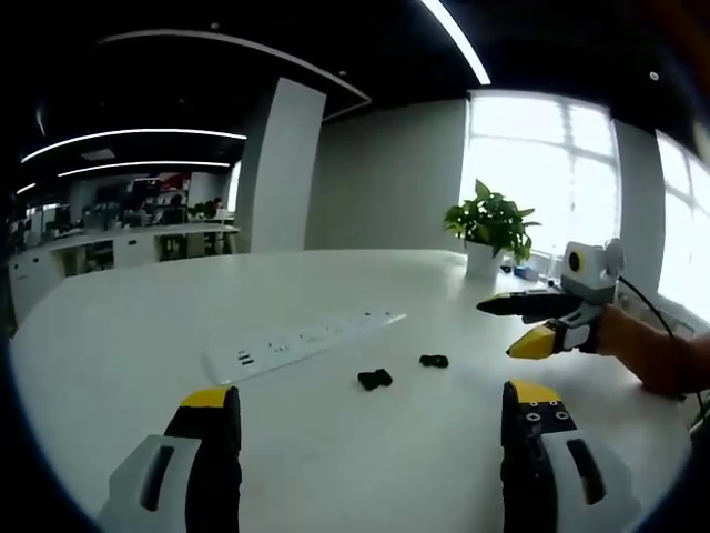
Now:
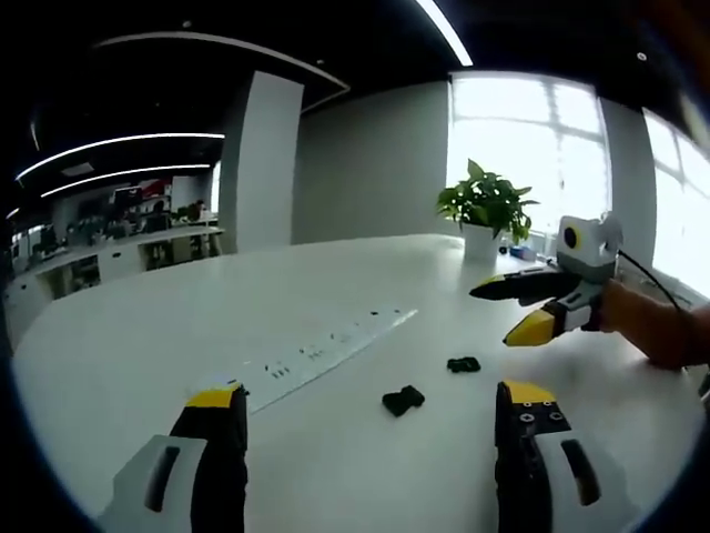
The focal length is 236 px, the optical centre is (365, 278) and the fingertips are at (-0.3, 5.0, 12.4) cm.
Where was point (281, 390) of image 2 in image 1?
[278, 362]
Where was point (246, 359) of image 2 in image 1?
[251, 341]
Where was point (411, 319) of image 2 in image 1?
[398, 321]
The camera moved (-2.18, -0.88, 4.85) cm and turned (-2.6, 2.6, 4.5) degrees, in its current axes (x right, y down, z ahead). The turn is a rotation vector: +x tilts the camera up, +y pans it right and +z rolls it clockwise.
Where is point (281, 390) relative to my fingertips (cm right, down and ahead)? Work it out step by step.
Match in image 1: (278, 362)
Lens distortion: too large to triangulate
Estimated depth ≈ 16.4 cm
Right of the camera ≈ -6.7 cm
Down from the camera ≈ 8.9 cm
From the fingertips = (right, down, depth) − fingertips = (-6.7, 8.9, 16.4) − (-0.3, 5.0, 12.4) = (-6.4, 3.9, 4.0) cm
Would closing now pinch that exact spot? no
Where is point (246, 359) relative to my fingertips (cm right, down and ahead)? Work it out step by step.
Match in image 1: (251, 341)
Lens distortion: too large to triangulate
Estimated depth ≈ 19.5 cm
Right of the camera ≈ -11.3 cm
Down from the camera ≈ 7.7 cm
From the fingertips = (right, down, depth) − fingertips = (-11.3, 7.7, 19.5) − (-0.3, 5.0, 12.4) = (-11.0, 2.7, 7.1) cm
Would closing now pinch that exact spot? no
